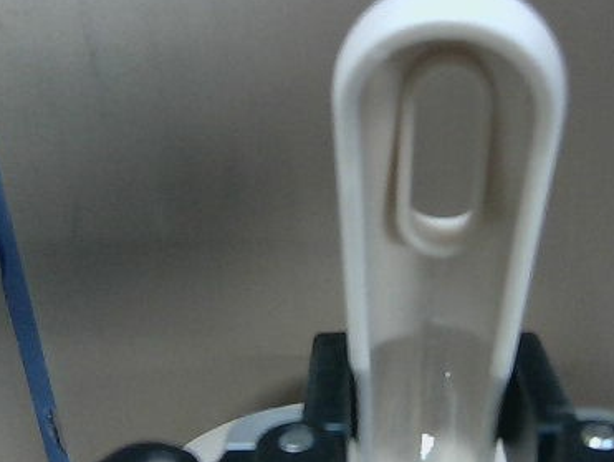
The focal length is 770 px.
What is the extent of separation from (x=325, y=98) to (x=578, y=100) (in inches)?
2.95

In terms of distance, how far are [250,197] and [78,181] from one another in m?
0.06

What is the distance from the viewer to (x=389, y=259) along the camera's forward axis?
0.14 metres

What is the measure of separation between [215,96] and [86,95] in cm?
4.4

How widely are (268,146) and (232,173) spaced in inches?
0.62

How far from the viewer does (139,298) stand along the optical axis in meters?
0.28

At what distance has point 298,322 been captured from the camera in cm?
26.3

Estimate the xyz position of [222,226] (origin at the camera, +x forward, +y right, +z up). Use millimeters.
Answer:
(257, -28, 2)

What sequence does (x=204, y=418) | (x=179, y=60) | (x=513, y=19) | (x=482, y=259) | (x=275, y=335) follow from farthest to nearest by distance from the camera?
(x=204, y=418), (x=275, y=335), (x=179, y=60), (x=482, y=259), (x=513, y=19)

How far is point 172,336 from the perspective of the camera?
10.95 inches

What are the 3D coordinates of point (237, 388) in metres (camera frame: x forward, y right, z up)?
(0.278, -0.024, -0.056)

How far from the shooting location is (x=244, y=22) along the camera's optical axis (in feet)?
0.76

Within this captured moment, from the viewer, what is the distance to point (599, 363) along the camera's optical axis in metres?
0.24

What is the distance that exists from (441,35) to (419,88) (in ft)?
0.38

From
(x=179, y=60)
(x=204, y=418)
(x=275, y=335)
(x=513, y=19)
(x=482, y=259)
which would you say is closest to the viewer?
(x=513, y=19)

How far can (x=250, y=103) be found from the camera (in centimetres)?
23.9

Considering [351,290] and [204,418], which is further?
[204,418]

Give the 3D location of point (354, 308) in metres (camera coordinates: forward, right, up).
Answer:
(0.132, 0.008, -0.013)

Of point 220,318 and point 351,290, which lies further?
point 220,318

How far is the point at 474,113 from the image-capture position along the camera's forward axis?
0.22 meters

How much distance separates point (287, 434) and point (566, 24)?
151mm

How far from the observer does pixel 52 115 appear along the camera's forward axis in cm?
25.9

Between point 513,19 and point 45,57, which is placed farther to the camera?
point 45,57
